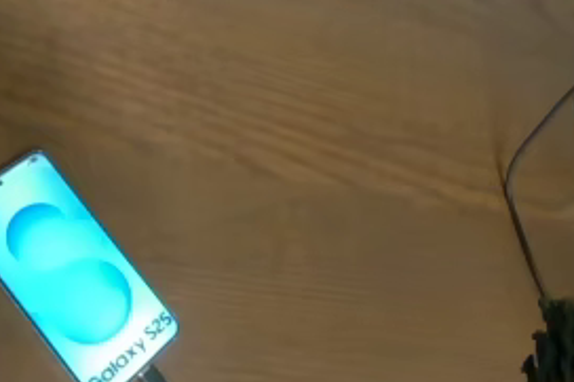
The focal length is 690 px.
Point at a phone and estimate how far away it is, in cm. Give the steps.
Pixel: (104, 323)
Edge pixels: (21, 308), (110, 240)
Size in the image = sqrt((110 - 21)^2 + (308 - 240)^2) = 112 px
Real size: about 6.4 cm
Depth = focal length * real size / size in the image = 690 * 6.4 / 112 = 39.4 cm
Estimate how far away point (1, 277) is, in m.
0.39
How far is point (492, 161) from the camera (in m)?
0.64
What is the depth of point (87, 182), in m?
0.45
